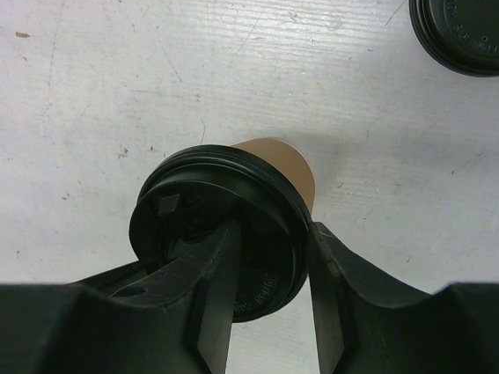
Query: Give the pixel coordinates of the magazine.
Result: Can't see any magazine.
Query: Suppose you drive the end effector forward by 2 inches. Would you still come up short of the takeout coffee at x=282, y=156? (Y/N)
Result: Y.
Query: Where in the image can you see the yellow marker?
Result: Can't see any yellow marker.
